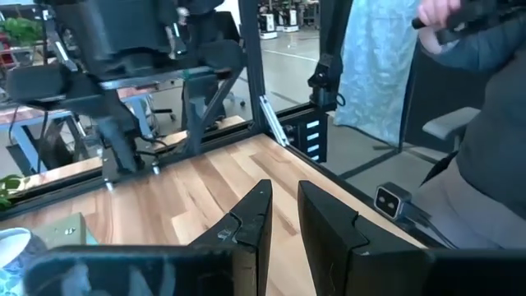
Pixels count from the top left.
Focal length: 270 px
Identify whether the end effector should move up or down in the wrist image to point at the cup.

down

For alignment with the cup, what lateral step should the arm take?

left by 20.6 centimetres

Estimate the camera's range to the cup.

21.3 centimetres

